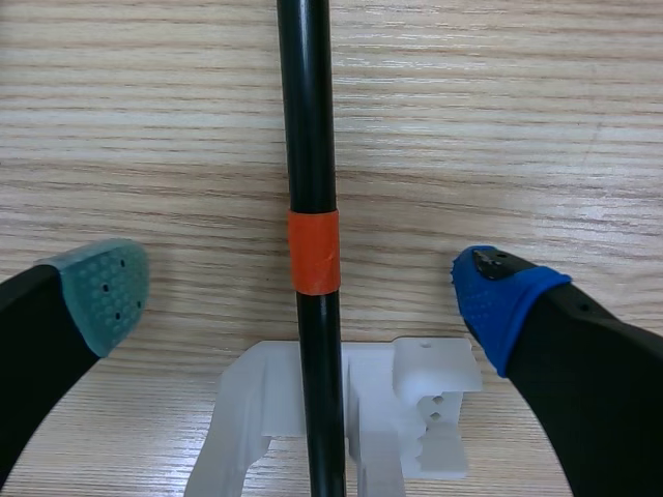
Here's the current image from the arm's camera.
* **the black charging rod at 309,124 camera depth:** 3.5in
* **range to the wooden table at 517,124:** 4.6in
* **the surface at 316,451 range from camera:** 4.7in
